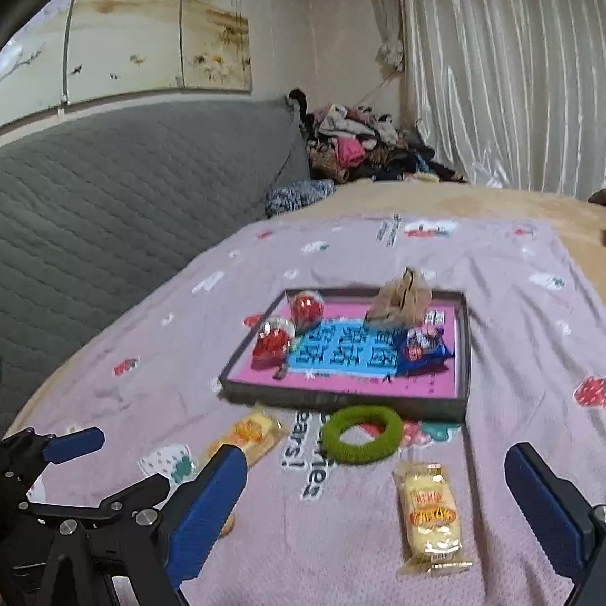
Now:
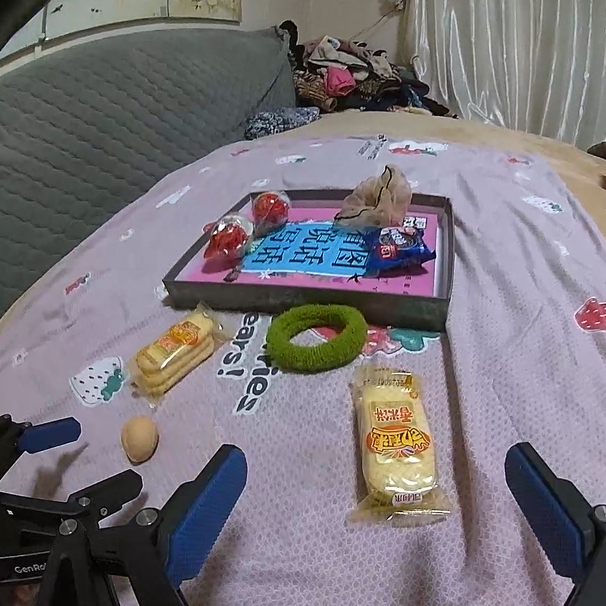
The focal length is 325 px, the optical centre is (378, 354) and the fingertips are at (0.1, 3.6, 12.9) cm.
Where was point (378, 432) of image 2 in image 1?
[418, 511]
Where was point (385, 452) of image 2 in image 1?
[424, 525]
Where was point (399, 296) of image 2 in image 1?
[427, 398]
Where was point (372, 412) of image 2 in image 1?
[413, 497]
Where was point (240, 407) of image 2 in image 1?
[305, 494]
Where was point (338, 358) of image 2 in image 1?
[382, 452]
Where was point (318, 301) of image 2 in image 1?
[360, 401]
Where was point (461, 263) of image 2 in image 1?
[476, 356]
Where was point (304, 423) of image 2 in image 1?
[360, 505]
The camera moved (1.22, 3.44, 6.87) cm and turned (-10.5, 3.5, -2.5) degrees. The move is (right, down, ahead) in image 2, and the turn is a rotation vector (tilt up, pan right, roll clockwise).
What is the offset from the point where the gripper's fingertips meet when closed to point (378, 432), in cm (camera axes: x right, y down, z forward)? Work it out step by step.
Match in image 1: (418, 511)
Lens distortion: too large to triangulate
Estimated depth ≈ 18.0 cm
Right of the camera = (x − centre x) × depth / focal length = (378 − 378) × 18.0 / 325 = 0.0 cm
Down from the camera = (y − centre y) × depth / focal length = (432 − 354) × 18.0 / 325 = 4.3 cm
From the fingertips = (right, down, depth) − fingertips = (0.0, 4.3, 18.0) − (0.1, 3.6, 12.9) = (-0.1, 0.7, 5.1) cm
Between the fingers? no
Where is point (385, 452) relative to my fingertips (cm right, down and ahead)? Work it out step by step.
Match in image 1: (424, 525)
Lens distortion: too large to triangulate
Estimated depth ≈ 17.1 cm
Right of the camera = (x − centre x) × depth / focal length = (385 − 378) × 17.1 / 325 = 0.4 cm
Down from the camera = (y − centre y) × depth / focal length = (452 − 354) × 17.1 / 325 = 5.2 cm
From the fingertips = (right, down, depth) − fingertips = (0.4, 5.2, 17.1) − (0.1, 3.6, 12.9) = (0.3, 1.6, 4.2) cm
Between the fingers? no
